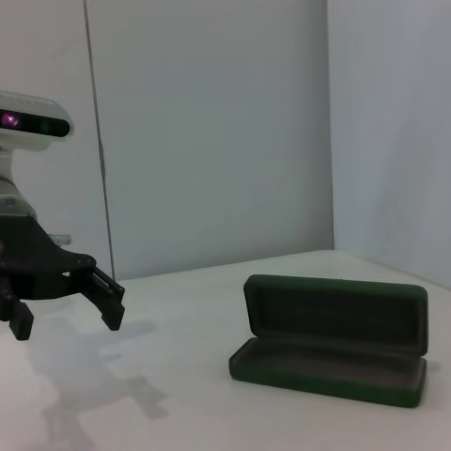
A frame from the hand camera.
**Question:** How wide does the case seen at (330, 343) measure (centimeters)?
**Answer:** roughly 10.4 cm

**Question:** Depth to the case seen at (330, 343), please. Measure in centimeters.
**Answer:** roughly 52.8 cm

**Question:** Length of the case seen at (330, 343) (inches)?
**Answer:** roughly 6.4 in

